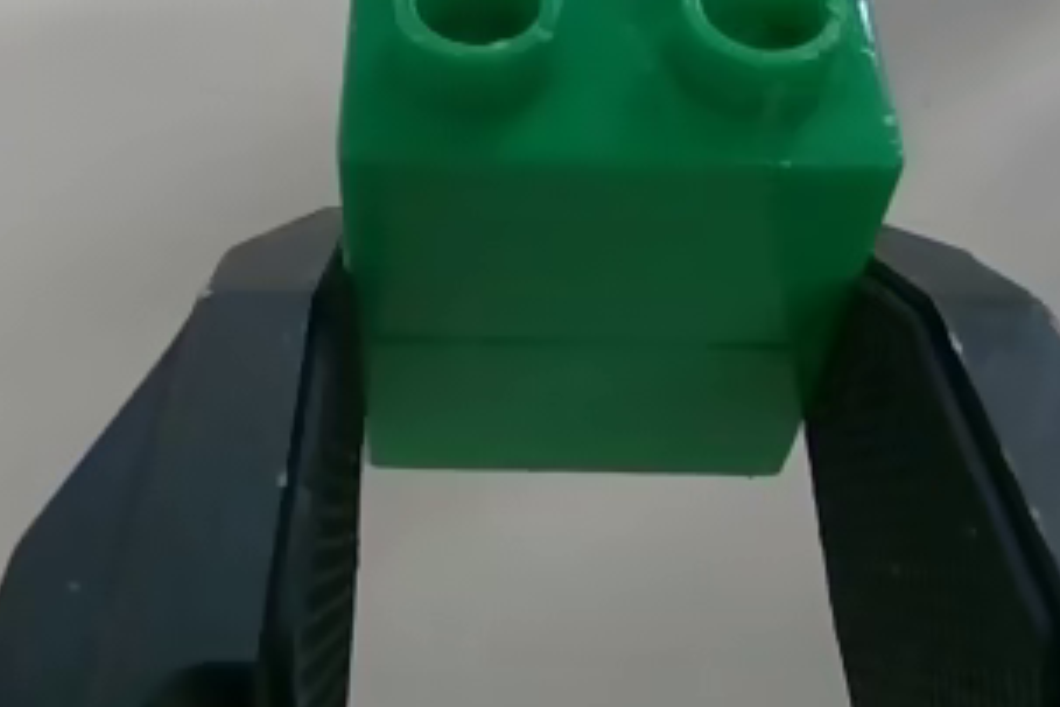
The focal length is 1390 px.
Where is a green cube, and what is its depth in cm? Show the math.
Pixel: (627, 145)
Edge pixels: (344, 122), (897, 130)
Apparent span = √((897 − 344)² + (130 − 122)²) = 553 px
True span ≈ 3.2 cm
Distance = focal length × true span ÷ apparent span = 1390 × 3.2 ÷ 553 = 8.0 cm
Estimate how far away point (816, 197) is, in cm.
8.1
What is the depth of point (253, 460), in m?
0.069
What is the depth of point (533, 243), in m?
0.085
